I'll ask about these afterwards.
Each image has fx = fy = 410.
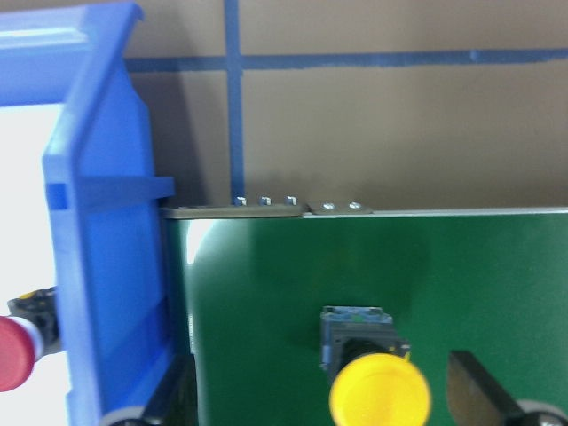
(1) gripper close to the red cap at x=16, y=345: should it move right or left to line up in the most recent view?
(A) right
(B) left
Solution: B
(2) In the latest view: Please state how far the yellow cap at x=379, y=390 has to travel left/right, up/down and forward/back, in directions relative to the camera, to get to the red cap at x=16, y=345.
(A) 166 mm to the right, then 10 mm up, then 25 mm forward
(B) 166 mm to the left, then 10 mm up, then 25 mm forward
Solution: B
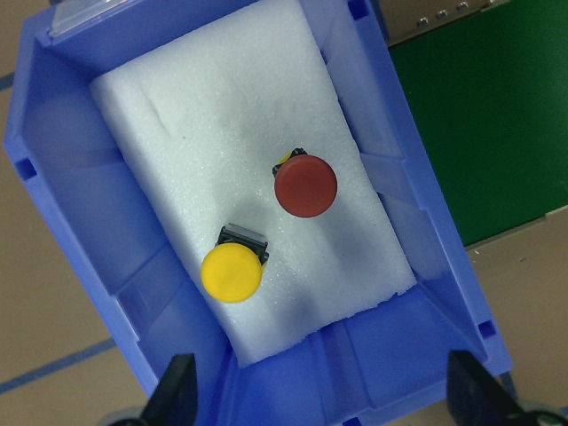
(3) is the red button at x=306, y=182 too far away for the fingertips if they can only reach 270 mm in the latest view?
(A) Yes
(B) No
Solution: B
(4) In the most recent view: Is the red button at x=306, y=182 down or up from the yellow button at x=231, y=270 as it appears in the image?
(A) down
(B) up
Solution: B
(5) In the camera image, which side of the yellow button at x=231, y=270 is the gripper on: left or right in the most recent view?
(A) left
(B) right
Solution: B
